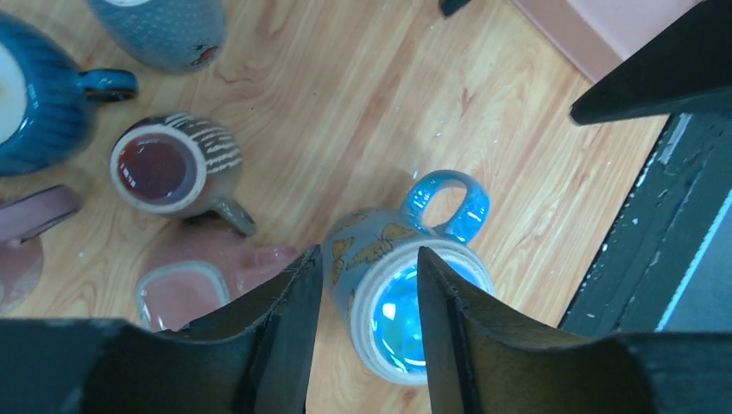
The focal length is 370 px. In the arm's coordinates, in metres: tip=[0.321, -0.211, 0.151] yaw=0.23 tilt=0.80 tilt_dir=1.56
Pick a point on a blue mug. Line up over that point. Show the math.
Blue mug: pixel (52, 95)
Spot straight below the gripper: (324, 211)
Offset right in the image ~ -0.144 m
Offset up in the image ~ 0.068 m
Image right, in the arm's axes = (cos(yaw), sin(yaw)) = (cos(0.23), sin(0.23)) = (0.974, 0.228)
Image up, in the arm's axes = (-sin(yaw), cos(yaw)) = (-0.228, 0.974)
Move = offset right * image right + offset up * image up = -0.144 * (0.974, 0.228) + 0.068 * (-0.228, 0.974) = (-0.156, 0.033) m
New position = tip + move = (0.321, -0.211) + (-0.156, 0.033) = (0.165, -0.178) m
Length of the move = sqrt((-0.156)**2 + 0.033**2) = 0.159 m
Lined up before moving (within 0.02 m)? 0.159 >= 0.02, so no
